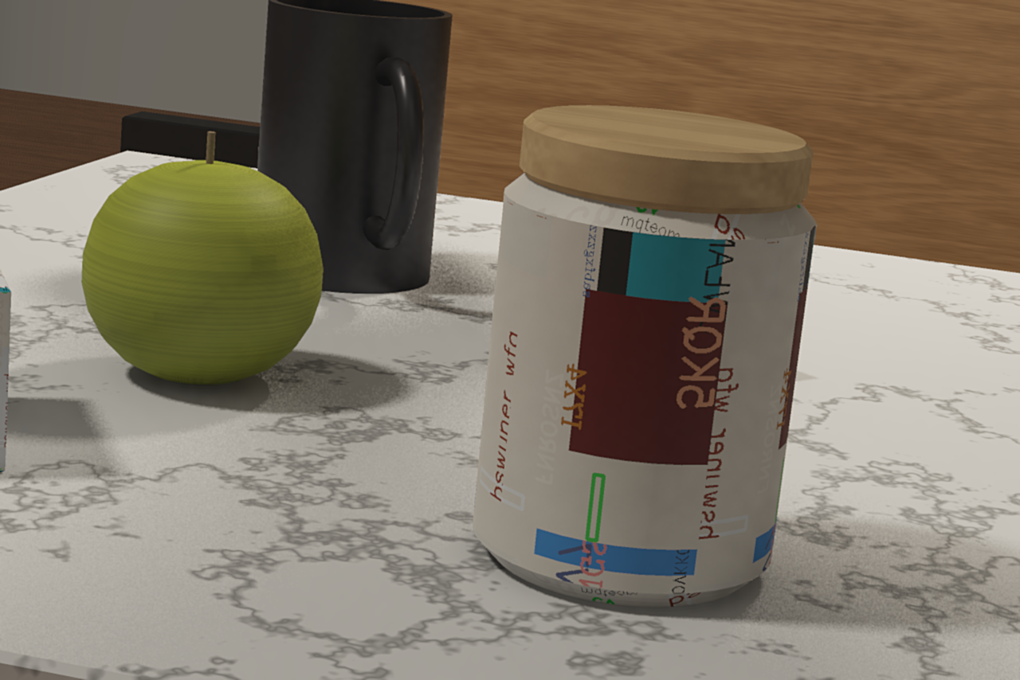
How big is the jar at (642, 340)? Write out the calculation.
Actual span ~ 13.0 cm
Endpoints: (610, 603), (672, 110)
Apparent span = sqrt((672 - 610)**2 + (603 - 110)**2) = 497 px
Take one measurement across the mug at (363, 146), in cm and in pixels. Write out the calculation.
Actual span ~ 7.3 cm
Endpoints: (259, 140), (440, 151)
Apparent span = sqrt((440 - 259)**2 + (151 - 140)**2) = 181 px
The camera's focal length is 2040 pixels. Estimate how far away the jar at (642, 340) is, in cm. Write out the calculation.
Distance from the camera = focal length * actual span / apparent span = 2040 * 13.0 / 497 = 53.4 cm
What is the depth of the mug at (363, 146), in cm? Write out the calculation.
Distance from the camera = focal length * actual span / apparent span = 2040 * 7.3 / 181 = 82.3 cm
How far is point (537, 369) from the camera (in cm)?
50.0
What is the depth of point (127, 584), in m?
0.493
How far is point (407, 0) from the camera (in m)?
1.328
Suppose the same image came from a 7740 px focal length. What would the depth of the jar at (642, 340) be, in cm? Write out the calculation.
Distance from the camera = focal length * actual span / apparent span = 7740 * 13.0 / 497 = 202.5 cm
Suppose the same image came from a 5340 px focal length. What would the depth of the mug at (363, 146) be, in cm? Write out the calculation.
Distance from the camera = focal length * actual span / apparent span = 5340 * 7.3 / 181 = 215.4 cm
